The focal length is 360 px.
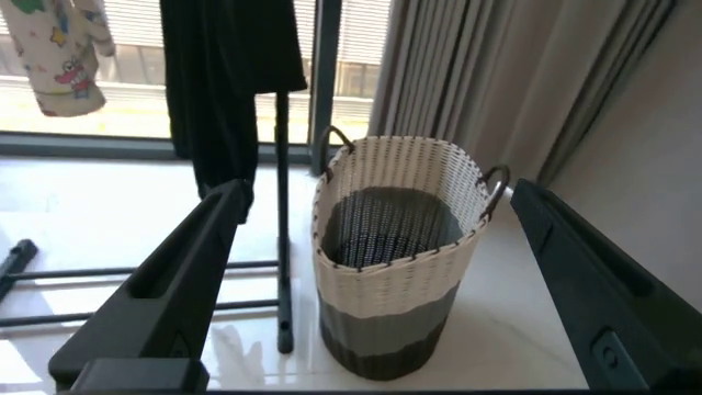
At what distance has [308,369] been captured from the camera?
2.967 ft

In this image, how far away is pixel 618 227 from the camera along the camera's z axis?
1348 millimetres

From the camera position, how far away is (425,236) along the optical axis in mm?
1186

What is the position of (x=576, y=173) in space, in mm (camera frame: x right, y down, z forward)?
(1027, -110, 1583)

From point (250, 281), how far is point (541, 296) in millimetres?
1009

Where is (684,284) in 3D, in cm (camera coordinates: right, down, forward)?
(107.5, 27.7, 111.4)

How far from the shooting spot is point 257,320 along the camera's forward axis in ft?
3.33

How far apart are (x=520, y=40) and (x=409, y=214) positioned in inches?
37.40

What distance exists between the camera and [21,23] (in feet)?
2.83

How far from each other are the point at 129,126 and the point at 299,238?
975 millimetres

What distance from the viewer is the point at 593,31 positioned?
1.42 metres

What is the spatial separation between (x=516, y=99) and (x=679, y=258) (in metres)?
0.88

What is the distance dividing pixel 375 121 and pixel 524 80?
702 millimetres

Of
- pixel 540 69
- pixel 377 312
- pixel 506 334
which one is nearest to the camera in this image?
pixel 377 312

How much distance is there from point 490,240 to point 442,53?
84.5 cm

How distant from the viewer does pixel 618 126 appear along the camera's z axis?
1.41 m

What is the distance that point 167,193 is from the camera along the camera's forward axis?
1.44 m

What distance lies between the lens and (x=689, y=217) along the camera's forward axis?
1.12 metres

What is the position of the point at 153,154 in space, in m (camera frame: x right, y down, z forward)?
(-0.866, -0.194, 1.551)

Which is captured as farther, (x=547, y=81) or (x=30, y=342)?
(x=547, y=81)

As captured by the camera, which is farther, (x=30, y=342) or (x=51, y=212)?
(x=51, y=212)

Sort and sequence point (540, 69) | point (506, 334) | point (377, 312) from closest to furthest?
point (377, 312) < point (506, 334) < point (540, 69)

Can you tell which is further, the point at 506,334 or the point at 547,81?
the point at 547,81
